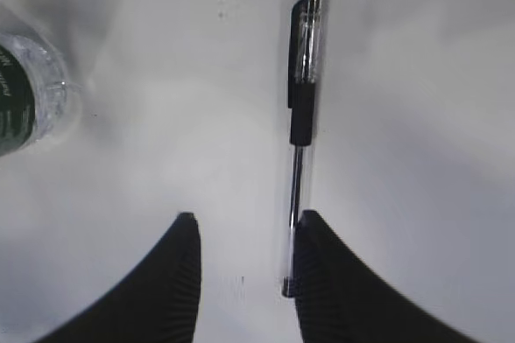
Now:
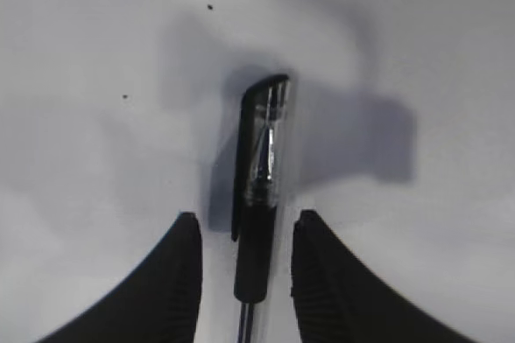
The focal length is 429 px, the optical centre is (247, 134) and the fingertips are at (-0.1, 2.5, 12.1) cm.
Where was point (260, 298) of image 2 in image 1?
[307, 143]
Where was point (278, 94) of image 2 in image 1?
[314, 5]
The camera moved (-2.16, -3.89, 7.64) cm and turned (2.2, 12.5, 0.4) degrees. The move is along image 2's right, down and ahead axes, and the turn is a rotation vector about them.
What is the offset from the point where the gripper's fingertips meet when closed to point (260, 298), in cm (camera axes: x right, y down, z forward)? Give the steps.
Match in image 1: (307, 143)
Lens distortion: small
Corrected for the turn = (307, 143) rotated by (-2.2, -12.5, -0.4) degrees = (213, 159)
Parallax in y = 159 - 298 = -139 px
Pixels from centre = 159 - 134 = 25 px
Depth = (focal length * move down - pixels from centre * move ahead) / parallax = (429 * (-3.89) - 25 * 7.64) / (-139) = (-1668.81 - 191) / (-139) = -1859.81 / (-139) = 13.4 cm
Right of the camera = (x - centre x) * depth / focal length = (260 - 247) * 13.4 / 429 = 0.4 cm
Down from the camera = (y - centre y) * depth / focal length = (298 - 134) * 13.4 / 429 = 5.1 cm
Offset = (right, down, depth) - fingertips = (0.4, 5.1, 13.4) - (-0.1, 2.5, 12.1) = (0.5, 2.6, 1.3) cm
Would closing now pinch that exact spot? no
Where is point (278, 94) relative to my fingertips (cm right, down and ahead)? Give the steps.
Match in image 1: (314, 5)
Lens distortion: small
Corrected for the turn = (314, 5) rotated by (-2.2, -12.5, -0.4) degrees = (219, 24)
Parallax in y = 24 - 94 = -70 px
Pixels from centre = 24 - 134 = -110 px
Depth = (focal length * move down - pixels from centre * move ahead) / parallax = (429 * (-3.89) - (-110) * 7.64) / (-70) = (-1668.81 - (-840.4)) / (-70) = -828.41 / (-70) = 11.8 cm
Right of the camera = (x - centre x) * depth / focal length = (278 - 247) * 11.8 / 429 = 0.9 cm
Down from the camera = (y - centre y) * depth / focal length = (94 - 134) * 11.8 / 429 = -1.1 cm
Offset = (right, down, depth) - fingertips = (0.9, -1.1, 11.8) - (-0.1, 2.5, 12.1) = (1.0, -3.6, -0.3) cm
Would closing now pinch that exact spot? no
